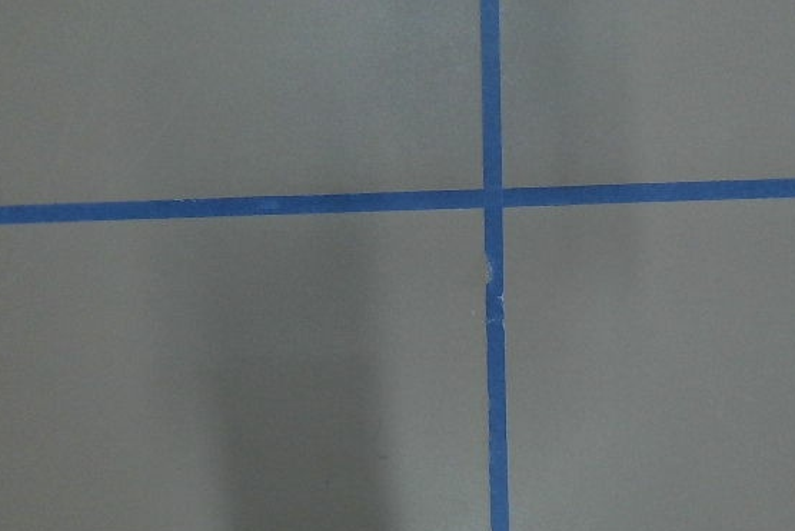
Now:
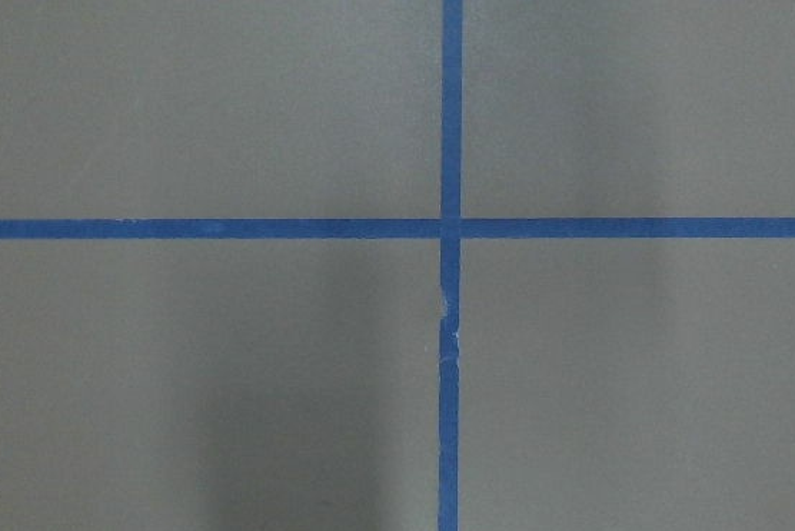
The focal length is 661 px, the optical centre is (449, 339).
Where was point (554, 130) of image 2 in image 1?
[587, 102]
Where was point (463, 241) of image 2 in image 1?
[506, 209]
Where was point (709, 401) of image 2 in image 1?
[738, 352]
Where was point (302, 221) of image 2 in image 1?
[353, 195]
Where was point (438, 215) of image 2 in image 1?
[481, 186]
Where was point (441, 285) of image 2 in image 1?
[485, 252]
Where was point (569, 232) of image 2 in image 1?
[604, 198]
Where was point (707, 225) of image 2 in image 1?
[733, 187]
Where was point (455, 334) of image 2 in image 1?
[500, 297]
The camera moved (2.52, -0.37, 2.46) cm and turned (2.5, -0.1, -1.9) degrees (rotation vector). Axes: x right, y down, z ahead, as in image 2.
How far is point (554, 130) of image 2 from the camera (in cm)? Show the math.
Match in image 1: (587, 102)
Lens distortion: small
Without the rotation = (587, 102) rotated by (-2.5, 0.1, 1.9) degrees = (593, 139)
Shift in x = 593 - 554 = 39 px
Pixels from centre = 593 - 449 = 144 px
Depth = (focal length * move right - pixels from centre * move ahead) / shift = (661 * 2.52 - 144 * 2.46) / 39 = (1665.72 - 354.24) / 39 = 1311.48 / 39 = 33.6 cm
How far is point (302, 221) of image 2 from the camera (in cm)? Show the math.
Match in image 1: (353, 195)
Lens distortion: small
Without the rotation = (353, 195) rotated by (-2.5, 0.1, 1.9) degrees = (359, 222)
Shift in x = 359 - 302 = 57 px
Pixels from centre = 359 - 449 = -90 px
Depth = (focal length * move right - pixels from centre * move ahead) / shift = (661 * 2.52 - (-90) * 2.46) / 57 = (1665.72 - (-221.4)) / 57 = 1887.12 / 57 = 33.1 cm
